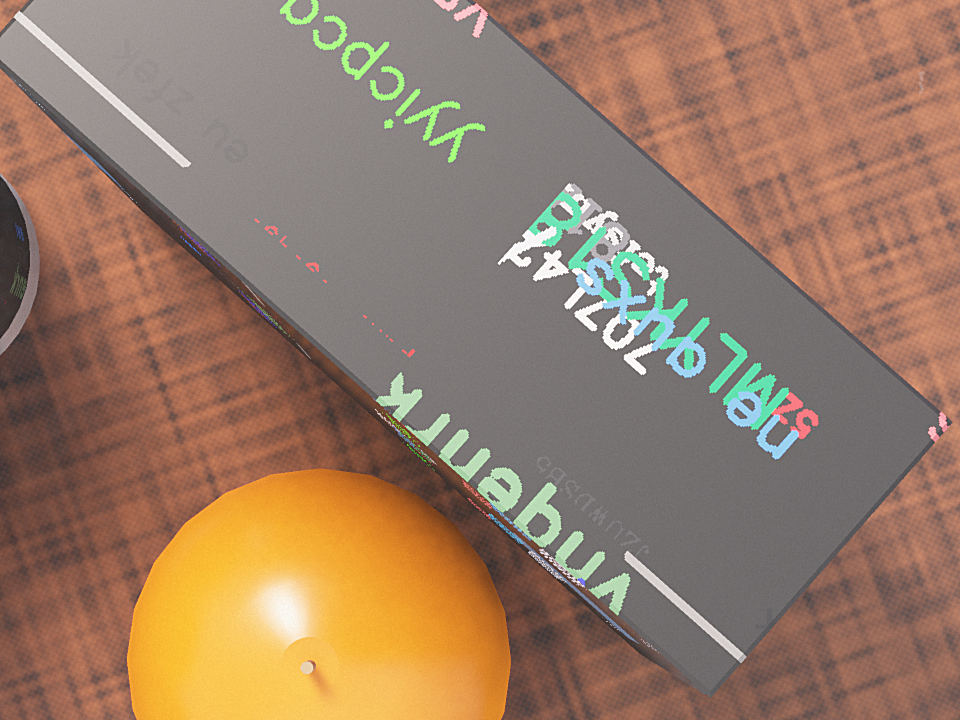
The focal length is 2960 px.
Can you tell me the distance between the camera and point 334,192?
0.467 metres

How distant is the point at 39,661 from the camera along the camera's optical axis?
0.676m

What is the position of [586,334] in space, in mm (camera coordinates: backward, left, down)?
(-466, -17, -4)

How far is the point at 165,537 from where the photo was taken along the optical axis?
678mm

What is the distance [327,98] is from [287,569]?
0.531 ft

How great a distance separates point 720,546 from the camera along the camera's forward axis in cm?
46.3

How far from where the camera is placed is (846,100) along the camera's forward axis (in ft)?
2.245

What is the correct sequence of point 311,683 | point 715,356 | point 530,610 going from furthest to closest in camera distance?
1. point 530,610
2. point 311,683
3. point 715,356

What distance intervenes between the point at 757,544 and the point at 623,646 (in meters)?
0.216

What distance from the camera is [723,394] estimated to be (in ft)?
1.525

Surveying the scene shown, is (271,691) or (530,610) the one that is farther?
(530,610)

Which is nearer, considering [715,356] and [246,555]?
[715,356]

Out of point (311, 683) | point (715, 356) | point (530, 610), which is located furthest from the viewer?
point (530, 610)

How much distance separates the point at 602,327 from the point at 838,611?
229 millimetres

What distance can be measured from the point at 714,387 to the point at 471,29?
6.8 cm

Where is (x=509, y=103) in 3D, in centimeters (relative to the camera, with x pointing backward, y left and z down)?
(-46.8, -0.5, -4.1)

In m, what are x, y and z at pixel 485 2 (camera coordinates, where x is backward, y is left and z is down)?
(-0.686, -0.001, -0.083)

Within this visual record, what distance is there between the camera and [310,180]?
0.467m

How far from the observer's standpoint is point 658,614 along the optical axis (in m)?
0.463

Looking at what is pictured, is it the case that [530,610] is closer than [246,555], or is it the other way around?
[246,555]

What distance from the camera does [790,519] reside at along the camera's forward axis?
46.4 centimetres

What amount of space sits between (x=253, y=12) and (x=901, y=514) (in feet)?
0.864
